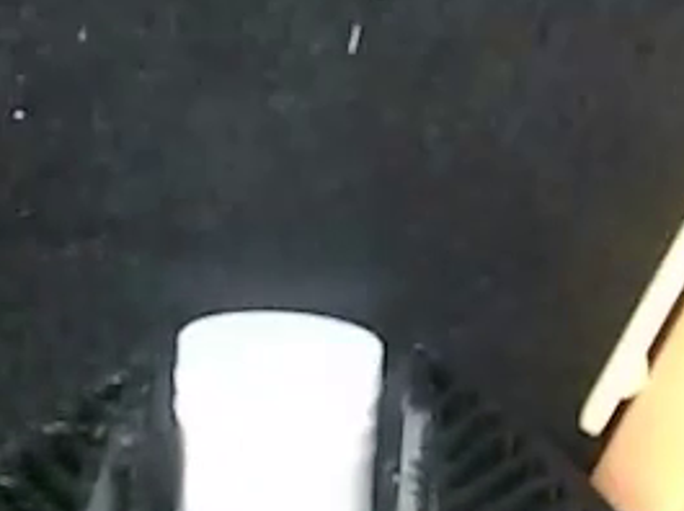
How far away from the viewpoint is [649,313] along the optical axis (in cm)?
12.4

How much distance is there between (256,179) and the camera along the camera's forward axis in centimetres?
11.9

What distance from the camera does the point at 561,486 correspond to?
109 mm

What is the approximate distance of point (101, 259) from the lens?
0.120m

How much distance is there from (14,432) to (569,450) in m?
0.060

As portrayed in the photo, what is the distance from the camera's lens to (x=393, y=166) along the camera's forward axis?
0.119m

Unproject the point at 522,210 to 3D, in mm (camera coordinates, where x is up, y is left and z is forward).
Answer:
(5, -18, 121)

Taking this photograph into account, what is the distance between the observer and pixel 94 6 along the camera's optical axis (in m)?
0.113

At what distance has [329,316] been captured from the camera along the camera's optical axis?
12.2 centimetres

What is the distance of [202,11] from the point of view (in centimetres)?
11.4

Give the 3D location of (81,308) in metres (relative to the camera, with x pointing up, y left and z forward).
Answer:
(-0.006, 0.027, 0.121)

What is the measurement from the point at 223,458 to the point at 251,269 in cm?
2.0

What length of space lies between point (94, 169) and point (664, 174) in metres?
0.058

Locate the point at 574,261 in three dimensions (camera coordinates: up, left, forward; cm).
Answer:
(-0.1, -2.4, 12.2)

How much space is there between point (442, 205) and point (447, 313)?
1.2cm

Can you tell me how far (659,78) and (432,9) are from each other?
0.93 inches

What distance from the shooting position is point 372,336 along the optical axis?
12.3 centimetres
